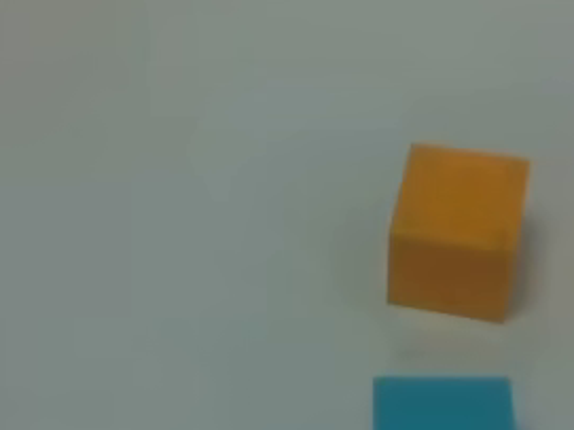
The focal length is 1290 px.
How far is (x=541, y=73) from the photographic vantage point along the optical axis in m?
0.515

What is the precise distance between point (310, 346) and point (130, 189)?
0.326 ft

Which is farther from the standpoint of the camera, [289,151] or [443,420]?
[289,151]

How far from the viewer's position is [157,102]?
20.22 inches

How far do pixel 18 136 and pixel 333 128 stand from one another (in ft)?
0.403

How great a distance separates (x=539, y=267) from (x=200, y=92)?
0.154 meters

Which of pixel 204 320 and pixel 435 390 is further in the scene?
pixel 204 320

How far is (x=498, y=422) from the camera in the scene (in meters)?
0.369

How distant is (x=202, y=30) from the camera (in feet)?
1.770

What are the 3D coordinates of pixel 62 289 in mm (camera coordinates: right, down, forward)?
(-79, 26, 454)

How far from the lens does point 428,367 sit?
1.397ft

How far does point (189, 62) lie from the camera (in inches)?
20.76

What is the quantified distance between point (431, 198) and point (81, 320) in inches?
5.01

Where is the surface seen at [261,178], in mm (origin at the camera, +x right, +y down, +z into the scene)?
(-10, -13, 484)

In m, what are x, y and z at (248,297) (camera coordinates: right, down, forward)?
(-0.013, 0.029, 0.448)

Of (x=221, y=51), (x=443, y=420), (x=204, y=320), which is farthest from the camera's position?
(x=221, y=51)

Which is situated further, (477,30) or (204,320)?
(477,30)

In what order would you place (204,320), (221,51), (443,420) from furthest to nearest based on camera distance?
(221,51) → (204,320) → (443,420)

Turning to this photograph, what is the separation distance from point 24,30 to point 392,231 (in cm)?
21.0

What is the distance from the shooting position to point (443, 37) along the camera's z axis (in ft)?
1.744

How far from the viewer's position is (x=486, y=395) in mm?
375

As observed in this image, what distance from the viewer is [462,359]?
1.403 feet

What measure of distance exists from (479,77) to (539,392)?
0.148 m
